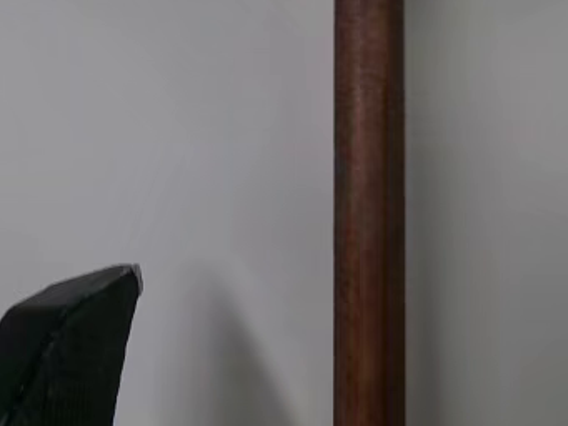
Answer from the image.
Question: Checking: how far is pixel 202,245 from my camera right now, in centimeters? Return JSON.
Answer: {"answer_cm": 13.7}

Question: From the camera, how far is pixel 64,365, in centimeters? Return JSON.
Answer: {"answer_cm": 7.3}

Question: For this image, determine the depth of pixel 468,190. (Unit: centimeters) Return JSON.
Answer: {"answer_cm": 13.1}

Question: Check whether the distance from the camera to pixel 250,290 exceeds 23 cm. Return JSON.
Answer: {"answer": false}

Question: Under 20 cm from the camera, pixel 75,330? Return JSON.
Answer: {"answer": true}

